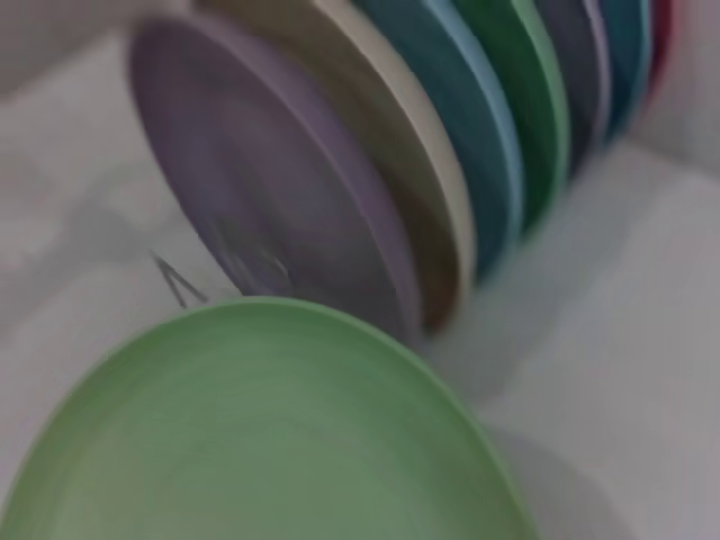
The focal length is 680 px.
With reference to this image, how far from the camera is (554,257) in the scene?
41.4cm

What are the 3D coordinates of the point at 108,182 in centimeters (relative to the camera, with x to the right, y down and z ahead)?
(-21.3, -7.3, 56.5)

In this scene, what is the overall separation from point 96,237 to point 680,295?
0.407 meters

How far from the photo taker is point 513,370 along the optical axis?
370 millimetres

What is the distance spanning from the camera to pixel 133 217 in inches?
20.88

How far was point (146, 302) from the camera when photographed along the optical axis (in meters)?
0.470

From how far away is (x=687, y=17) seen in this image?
0.361 metres

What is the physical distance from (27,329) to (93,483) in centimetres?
24.3

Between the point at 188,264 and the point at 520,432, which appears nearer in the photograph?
the point at 520,432

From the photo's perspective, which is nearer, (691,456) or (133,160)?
(691,456)

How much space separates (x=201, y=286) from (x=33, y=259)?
0.150 meters

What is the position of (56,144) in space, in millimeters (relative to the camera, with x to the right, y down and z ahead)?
(-279, -114, 618)

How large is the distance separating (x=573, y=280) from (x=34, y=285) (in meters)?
0.377

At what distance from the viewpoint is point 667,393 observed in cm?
34.5

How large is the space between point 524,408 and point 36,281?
14.24 inches

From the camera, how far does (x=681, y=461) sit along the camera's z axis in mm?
324

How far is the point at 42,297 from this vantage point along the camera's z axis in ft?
1.615

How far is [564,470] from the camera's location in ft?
1.096

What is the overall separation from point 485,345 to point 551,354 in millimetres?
36

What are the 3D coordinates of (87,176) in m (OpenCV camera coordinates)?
(-0.236, -0.080, 0.578)

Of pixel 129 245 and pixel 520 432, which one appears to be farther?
pixel 129 245
